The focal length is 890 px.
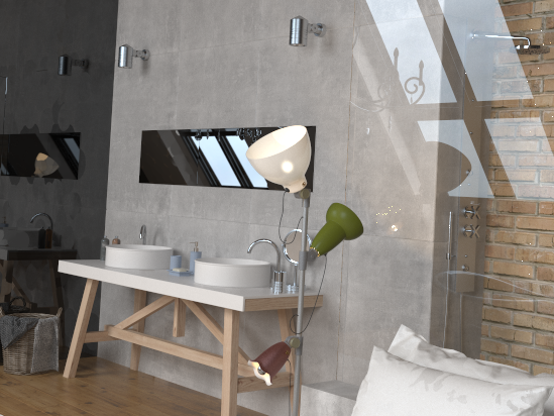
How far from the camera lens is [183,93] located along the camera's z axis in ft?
20.0

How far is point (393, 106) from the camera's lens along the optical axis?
3774 mm

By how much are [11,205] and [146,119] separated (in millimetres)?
1110

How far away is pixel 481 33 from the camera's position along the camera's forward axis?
3.43 meters

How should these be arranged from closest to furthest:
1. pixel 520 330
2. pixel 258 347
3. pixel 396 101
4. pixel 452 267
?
pixel 520 330
pixel 452 267
pixel 396 101
pixel 258 347

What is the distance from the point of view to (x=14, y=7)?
6.25m

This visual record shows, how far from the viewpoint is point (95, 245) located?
6.77m

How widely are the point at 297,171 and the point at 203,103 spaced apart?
8.34 feet

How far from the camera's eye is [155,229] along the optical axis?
6282 mm

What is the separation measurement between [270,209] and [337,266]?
65 centimetres

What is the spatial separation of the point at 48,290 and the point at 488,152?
4.07 m

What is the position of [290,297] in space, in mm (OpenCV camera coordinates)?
(71, 476, 4831)

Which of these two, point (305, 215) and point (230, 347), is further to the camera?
point (230, 347)

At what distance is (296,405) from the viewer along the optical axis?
3.66 m

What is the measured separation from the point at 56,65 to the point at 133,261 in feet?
5.58

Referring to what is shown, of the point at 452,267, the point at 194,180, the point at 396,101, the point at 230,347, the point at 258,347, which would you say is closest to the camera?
the point at 452,267

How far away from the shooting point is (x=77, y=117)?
6611 mm

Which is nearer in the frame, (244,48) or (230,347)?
(230,347)

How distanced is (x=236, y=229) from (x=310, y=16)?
4.59 ft

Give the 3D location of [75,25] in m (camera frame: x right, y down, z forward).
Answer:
(-1.48, -1.34, 6.56)

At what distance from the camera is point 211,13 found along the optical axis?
5.86m

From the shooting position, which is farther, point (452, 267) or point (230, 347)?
point (230, 347)

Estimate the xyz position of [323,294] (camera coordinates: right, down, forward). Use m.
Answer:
(0.26, 0.48, 4.98)
